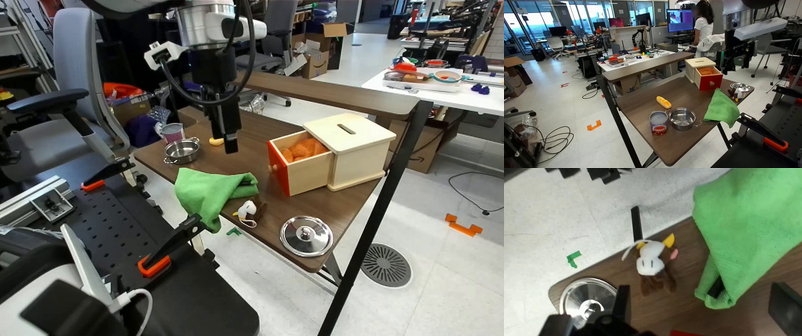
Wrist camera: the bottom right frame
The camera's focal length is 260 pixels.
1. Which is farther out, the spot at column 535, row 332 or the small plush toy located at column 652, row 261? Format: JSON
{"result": "spot at column 535, row 332"}
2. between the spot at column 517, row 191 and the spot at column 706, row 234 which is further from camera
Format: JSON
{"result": "spot at column 517, row 191"}
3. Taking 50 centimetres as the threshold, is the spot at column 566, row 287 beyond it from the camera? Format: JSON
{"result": false}
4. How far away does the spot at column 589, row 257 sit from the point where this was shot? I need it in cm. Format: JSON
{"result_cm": 108.3}
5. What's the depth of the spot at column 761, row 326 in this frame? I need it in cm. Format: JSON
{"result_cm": 31.4}
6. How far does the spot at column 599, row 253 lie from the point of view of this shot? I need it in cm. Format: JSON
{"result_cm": 107.0}
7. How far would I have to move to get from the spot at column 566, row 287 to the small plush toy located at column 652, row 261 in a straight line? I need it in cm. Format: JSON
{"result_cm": 14.2}
